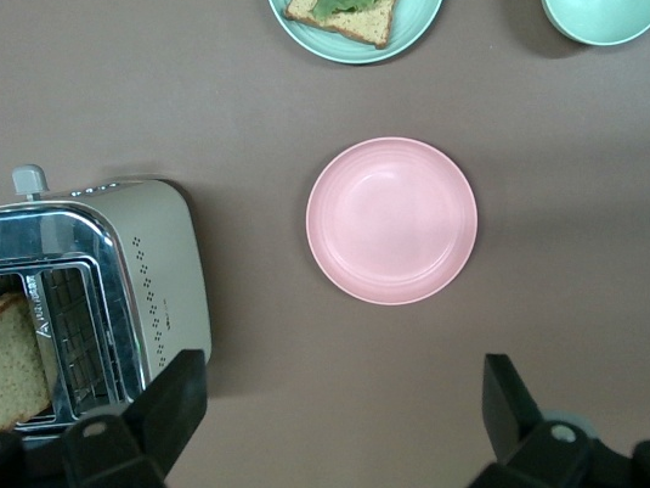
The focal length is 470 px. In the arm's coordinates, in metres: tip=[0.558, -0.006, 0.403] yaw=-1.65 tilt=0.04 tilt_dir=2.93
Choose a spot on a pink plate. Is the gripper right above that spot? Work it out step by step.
Pink plate: at (391, 208)
Spot straight below the gripper: (368, 211)
Error right in the picture: about 0.027 m
Error up in the picture: about 0.003 m
Picture right, in the arm's axes = (cos(yaw), sin(yaw)) = (cos(-1.65), sin(-1.65)) = (-0.079, -0.997)
Picture up, in the arm's axes = (-sin(yaw), cos(yaw)) = (0.997, -0.079)
Move = error right * picture right + error up * picture up = 0.027 * (-0.079, -0.997) + 0.003 * (0.997, -0.079) = (0.001, -0.027) m
Goal = tip + move = (0.558, -0.006) + (0.001, -0.027) = (0.559, -0.033) m
Length of the move = sqrt(0.001^2 + (-0.027)^2) = 0.027 m
Lined up (within 0.02 m)? 0.027 >= 0.02, so no
